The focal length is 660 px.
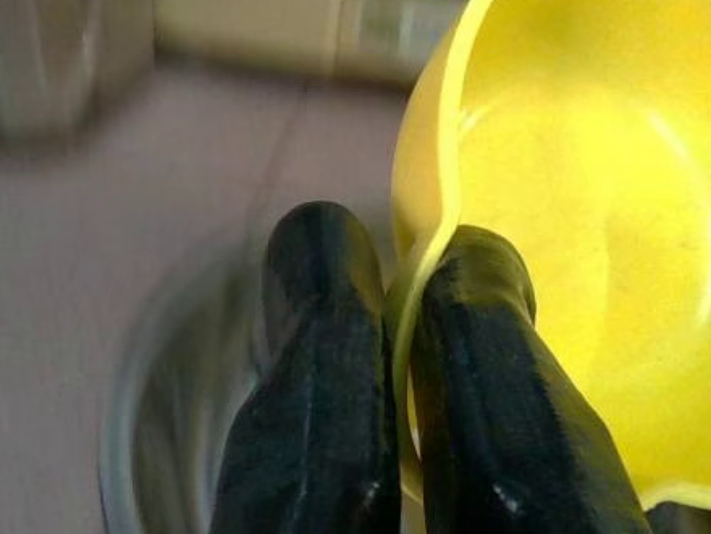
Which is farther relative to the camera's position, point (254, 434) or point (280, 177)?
point (280, 177)

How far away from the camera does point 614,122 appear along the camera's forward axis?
6.02 inches

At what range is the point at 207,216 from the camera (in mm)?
274

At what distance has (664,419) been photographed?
13.8 cm

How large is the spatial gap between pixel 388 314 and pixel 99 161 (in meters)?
0.223

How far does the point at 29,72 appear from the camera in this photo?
22.3 cm

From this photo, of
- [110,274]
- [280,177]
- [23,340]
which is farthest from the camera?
[280,177]

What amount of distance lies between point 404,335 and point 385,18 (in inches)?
9.80

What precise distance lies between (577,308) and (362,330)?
9.3 cm

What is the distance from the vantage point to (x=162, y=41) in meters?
0.308

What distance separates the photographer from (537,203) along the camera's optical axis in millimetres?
147

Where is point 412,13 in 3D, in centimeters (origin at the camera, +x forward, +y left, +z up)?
(29.6, -2.7, 11.8)

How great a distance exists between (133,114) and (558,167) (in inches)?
8.11

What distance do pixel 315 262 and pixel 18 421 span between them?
0.142 m

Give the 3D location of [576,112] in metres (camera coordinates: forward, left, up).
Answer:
(0.150, -0.052, 0.036)

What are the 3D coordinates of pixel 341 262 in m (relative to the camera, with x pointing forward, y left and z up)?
(0.081, 0.002, 0.001)

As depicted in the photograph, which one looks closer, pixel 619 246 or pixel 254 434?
pixel 254 434

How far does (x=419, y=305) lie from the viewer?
83 mm

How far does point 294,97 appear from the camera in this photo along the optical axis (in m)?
0.332

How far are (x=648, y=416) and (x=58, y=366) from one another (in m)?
0.166

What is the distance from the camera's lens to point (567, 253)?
148 millimetres

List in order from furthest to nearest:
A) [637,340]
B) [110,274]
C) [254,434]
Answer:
1. [110,274]
2. [637,340]
3. [254,434]

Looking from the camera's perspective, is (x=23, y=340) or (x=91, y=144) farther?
(x=91, y=144)
